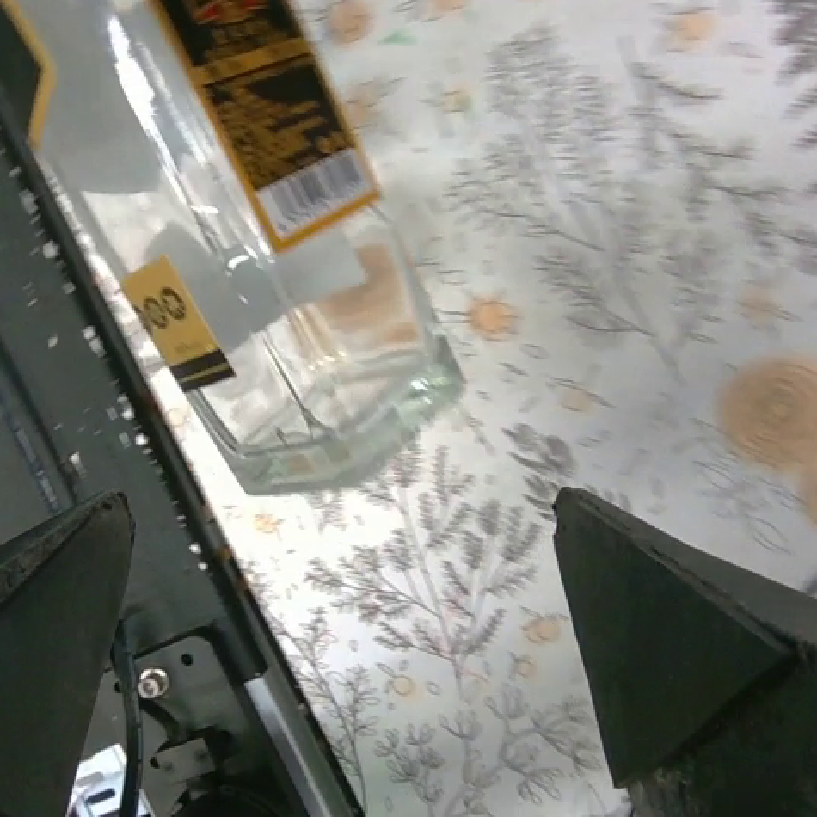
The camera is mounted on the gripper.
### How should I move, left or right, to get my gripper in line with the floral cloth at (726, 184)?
right

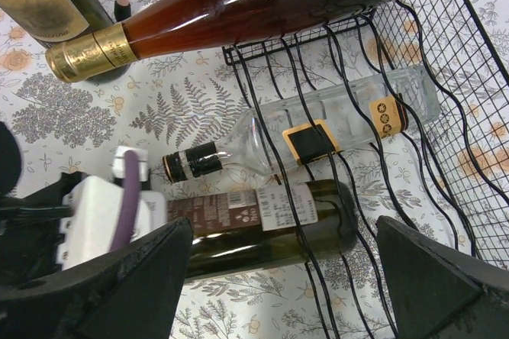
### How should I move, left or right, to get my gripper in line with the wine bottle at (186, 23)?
left

